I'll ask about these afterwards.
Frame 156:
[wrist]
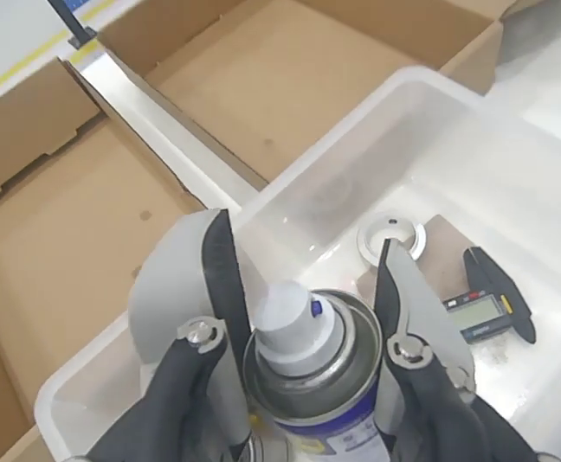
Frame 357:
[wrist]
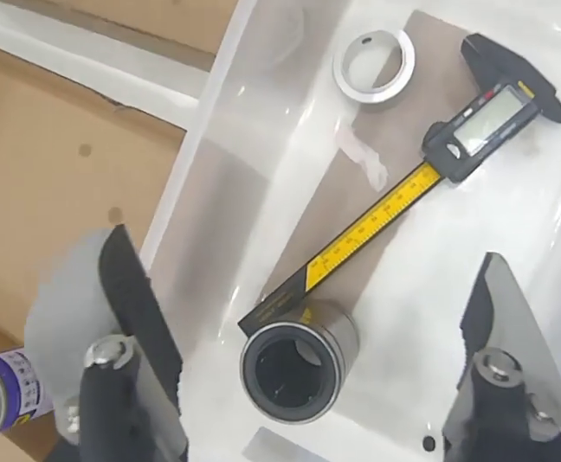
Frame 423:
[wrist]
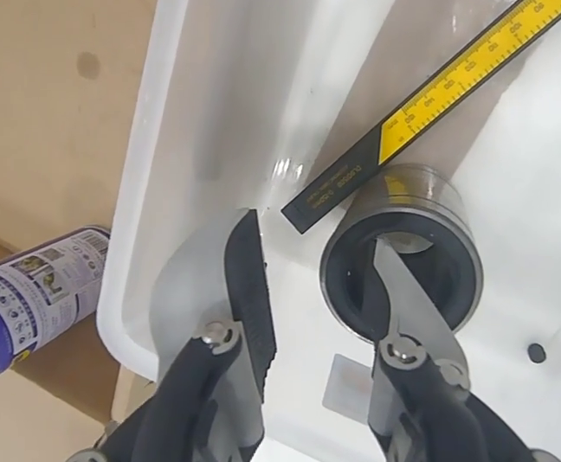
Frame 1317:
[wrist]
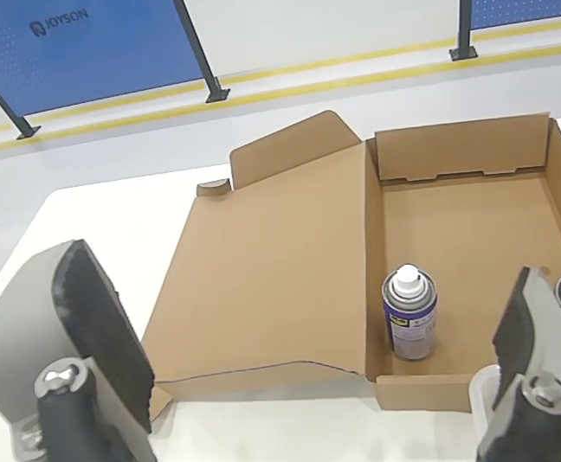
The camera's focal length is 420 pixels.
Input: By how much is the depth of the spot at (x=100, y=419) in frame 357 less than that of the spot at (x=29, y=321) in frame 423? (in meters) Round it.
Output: 0.10
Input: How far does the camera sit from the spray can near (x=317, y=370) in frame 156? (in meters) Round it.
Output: 0.11
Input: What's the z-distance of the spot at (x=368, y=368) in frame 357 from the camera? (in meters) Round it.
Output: 0.25
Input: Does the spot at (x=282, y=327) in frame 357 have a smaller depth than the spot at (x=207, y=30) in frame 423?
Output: No.
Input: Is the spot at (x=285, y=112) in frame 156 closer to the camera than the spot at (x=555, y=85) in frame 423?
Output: No.
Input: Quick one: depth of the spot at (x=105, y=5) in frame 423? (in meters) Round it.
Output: 0.20
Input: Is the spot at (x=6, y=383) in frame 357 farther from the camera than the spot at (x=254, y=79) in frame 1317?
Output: No.
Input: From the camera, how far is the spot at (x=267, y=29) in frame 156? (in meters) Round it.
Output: 0.47
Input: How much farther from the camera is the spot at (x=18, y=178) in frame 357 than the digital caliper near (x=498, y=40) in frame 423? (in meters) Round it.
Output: 0.19
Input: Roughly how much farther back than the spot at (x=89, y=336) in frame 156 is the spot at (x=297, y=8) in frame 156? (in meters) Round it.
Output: 0.14
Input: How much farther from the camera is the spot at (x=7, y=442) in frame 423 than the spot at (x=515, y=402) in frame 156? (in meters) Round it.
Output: 0.05
